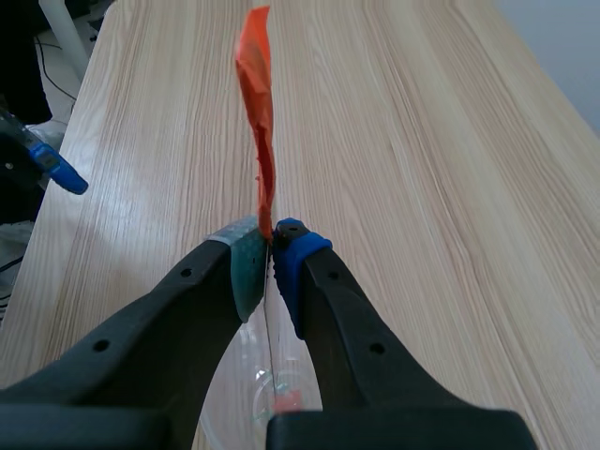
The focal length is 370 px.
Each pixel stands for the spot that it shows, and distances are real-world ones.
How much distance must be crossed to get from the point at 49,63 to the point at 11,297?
1687 mm

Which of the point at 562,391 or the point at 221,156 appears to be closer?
the point at 562,391

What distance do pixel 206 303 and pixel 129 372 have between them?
0.093ft

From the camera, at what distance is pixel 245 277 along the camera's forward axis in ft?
0.360

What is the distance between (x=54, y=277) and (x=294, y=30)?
43.0 centimetres

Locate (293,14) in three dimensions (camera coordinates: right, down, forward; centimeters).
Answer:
(-1.8, -30.8, 53.7)

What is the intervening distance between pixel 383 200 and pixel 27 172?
0.290 meters

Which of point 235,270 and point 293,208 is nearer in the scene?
point 235,270

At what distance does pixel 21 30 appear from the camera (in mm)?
887

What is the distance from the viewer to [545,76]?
49.9 cm

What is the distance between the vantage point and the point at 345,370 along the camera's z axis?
65 mm

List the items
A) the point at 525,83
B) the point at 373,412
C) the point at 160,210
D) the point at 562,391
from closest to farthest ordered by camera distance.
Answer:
1. the point at 373,412
2. the point at 562,391
3. the point at 160,210
4. the point at 525,83

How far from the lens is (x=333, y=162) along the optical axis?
1.262ft

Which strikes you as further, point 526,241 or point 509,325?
point 526,241

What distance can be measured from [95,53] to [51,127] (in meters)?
0.855

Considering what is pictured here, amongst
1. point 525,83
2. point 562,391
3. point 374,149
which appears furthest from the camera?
point 525,83

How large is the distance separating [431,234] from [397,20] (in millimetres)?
380

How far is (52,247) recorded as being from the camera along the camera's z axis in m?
0.310

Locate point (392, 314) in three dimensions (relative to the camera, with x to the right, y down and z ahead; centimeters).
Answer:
(7.1, 7.5, 30.0)

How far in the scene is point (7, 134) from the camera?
0.213 meters

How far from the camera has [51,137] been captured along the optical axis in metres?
1.101

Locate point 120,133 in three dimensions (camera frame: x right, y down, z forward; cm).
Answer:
(-19.7, -9.5, 38.6)

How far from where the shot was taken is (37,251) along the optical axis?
30.7 centimetres
